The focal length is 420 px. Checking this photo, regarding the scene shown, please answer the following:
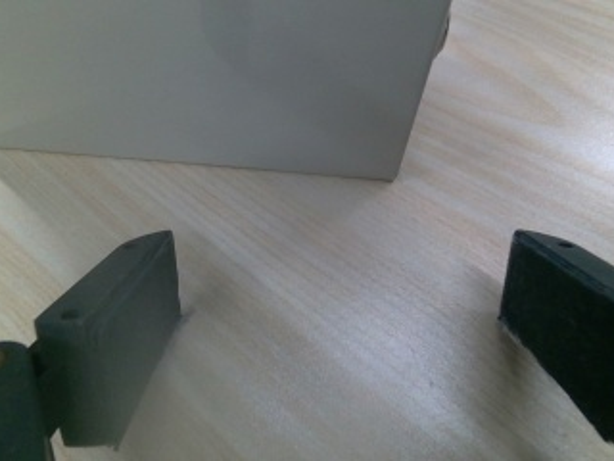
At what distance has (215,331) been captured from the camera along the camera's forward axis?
0.106 meters

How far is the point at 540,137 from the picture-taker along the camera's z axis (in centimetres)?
13.6

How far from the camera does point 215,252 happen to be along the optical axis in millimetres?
117

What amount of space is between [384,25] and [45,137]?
0.107 m

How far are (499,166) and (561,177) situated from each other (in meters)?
0.019

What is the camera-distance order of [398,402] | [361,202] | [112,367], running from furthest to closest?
[361,202] → [398,402] → [112,367]

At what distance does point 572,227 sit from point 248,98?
0.324 feet

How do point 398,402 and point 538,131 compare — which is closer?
point 398,402

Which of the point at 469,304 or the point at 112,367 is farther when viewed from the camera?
the point at 469,304

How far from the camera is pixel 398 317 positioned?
0.107 metres

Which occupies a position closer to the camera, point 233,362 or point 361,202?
point 233,362

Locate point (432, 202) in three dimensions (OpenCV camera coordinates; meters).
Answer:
(0.037, -0.008, 0.124)

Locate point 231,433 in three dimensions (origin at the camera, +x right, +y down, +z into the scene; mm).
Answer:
(-17, 46, 95)

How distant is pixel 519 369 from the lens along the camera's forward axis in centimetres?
10.1

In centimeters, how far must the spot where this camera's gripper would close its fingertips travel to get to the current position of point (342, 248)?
0.5

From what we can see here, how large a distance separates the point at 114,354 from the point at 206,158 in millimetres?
77

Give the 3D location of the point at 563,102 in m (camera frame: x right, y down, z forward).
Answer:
(0.088, -0.044, 0.143)

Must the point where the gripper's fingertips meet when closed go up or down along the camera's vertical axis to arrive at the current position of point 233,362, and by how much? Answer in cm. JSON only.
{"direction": "down", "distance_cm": 2.6}

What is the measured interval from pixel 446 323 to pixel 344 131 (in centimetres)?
5.8

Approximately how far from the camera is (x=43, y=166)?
131 millimetres

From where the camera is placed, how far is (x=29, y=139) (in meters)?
0.130

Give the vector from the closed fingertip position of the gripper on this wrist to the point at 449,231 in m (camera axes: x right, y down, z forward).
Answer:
(0.033, -0.006, 0.007)

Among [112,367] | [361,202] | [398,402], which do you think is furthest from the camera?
[361,202]

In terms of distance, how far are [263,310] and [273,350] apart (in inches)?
0.42

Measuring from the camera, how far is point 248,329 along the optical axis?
0.106 meters

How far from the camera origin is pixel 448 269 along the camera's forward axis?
11.4 cm

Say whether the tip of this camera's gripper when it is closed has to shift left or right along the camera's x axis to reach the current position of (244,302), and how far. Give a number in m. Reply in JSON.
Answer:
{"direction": "left", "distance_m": 0.024}
